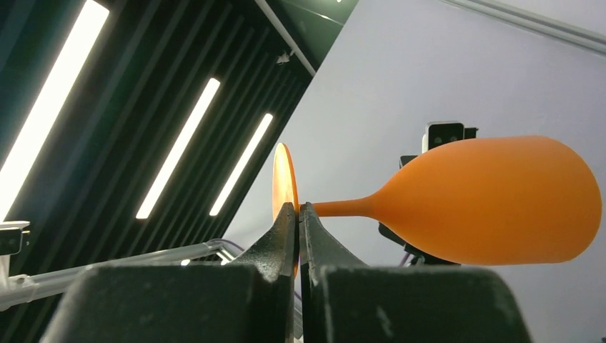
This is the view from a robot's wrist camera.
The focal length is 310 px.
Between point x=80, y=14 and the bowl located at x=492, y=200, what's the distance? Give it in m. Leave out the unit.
1.81
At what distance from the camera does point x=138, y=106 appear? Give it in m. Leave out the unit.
1.85
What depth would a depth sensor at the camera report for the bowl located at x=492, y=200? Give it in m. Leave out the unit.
0.16
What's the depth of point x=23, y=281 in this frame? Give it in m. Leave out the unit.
0.50
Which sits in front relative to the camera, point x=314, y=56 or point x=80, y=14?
point x=80, y=14
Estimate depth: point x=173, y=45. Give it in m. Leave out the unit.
1.83
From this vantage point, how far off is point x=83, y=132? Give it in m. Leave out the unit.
1.67
